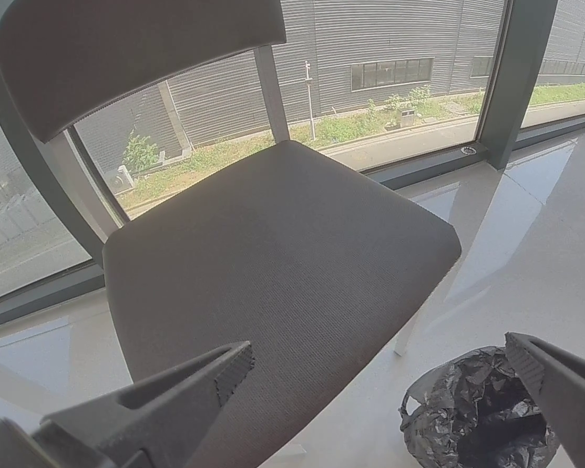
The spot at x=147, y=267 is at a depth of 13 in.
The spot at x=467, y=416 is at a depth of 13 in.
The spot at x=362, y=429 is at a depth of 20 in.
